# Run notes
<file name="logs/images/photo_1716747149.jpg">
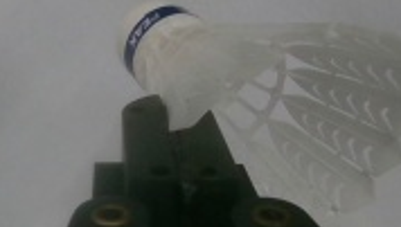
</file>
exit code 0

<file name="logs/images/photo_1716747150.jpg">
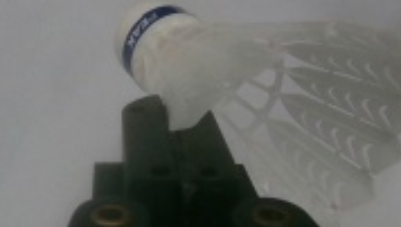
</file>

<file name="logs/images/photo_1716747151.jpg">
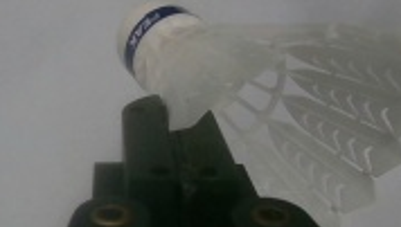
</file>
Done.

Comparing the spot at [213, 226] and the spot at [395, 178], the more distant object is the spot at [395, 178].
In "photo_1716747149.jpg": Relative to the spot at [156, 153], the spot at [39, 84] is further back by 117 mm.
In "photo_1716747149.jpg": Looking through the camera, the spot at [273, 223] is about 73 mm away.
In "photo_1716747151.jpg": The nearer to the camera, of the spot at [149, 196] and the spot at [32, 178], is the spot at [149, 196].
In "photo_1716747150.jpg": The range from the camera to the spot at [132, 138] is 95 mm.
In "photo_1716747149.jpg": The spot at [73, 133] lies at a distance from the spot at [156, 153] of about 123 mm.
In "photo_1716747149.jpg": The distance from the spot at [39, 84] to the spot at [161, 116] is 118 mm.
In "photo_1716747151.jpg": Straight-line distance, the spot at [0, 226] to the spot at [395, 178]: 264 mm.
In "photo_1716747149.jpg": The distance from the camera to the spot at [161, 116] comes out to 106 mm.
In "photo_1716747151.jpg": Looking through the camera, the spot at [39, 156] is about 250 mm away.
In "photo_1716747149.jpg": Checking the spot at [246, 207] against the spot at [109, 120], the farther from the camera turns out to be the spot at [109, 120].
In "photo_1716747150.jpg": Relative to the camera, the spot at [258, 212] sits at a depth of 75 mm.
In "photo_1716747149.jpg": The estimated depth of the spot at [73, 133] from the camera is 203 mm.
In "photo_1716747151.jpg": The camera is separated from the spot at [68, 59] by 278 mm.
